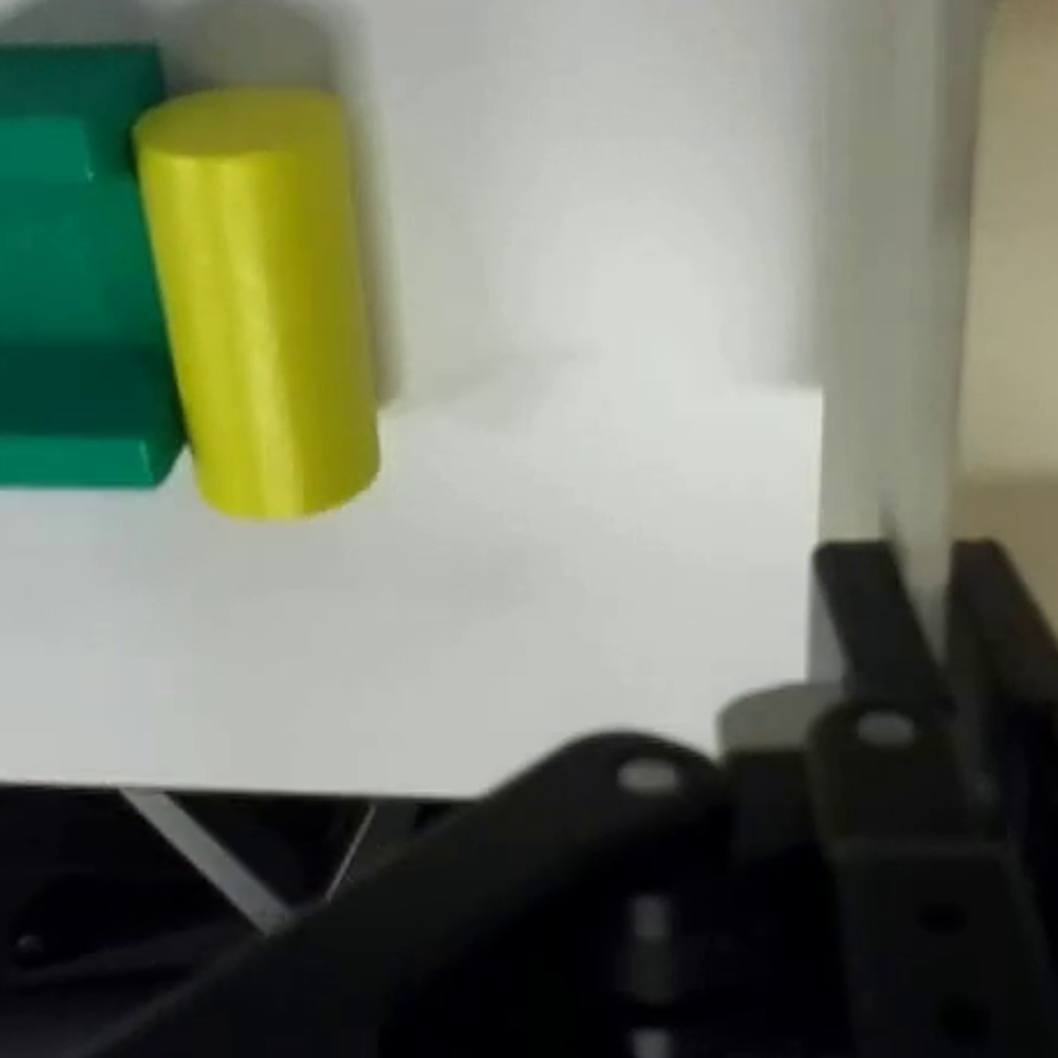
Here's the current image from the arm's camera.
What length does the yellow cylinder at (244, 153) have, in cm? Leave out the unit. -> 6.3
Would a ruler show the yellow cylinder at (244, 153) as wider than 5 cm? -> No.
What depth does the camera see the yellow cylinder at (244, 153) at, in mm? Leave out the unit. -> 229
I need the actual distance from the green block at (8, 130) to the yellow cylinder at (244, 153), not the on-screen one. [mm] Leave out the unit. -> 32
